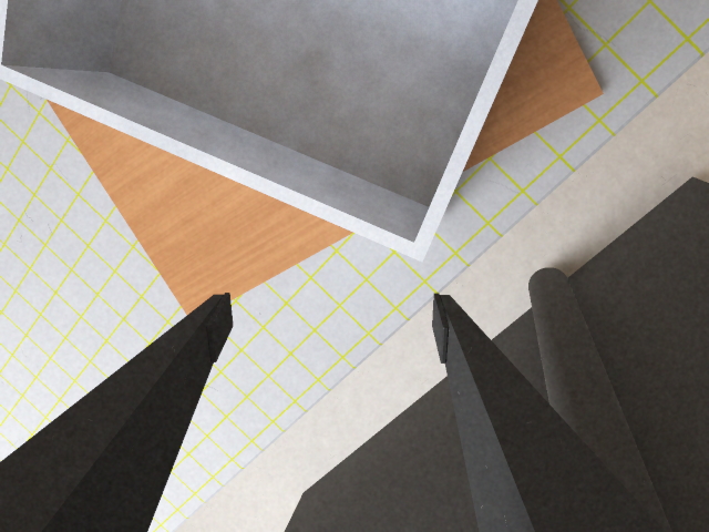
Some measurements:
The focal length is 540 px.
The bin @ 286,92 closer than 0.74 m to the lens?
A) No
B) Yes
B) Yes
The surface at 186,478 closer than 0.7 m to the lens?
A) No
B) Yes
B) Yes
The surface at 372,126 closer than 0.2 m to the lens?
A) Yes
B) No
B) No
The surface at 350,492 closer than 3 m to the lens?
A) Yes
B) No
A) Yes
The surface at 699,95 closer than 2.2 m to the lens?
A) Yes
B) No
A) Yes
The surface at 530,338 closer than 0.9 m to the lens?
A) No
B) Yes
A) No
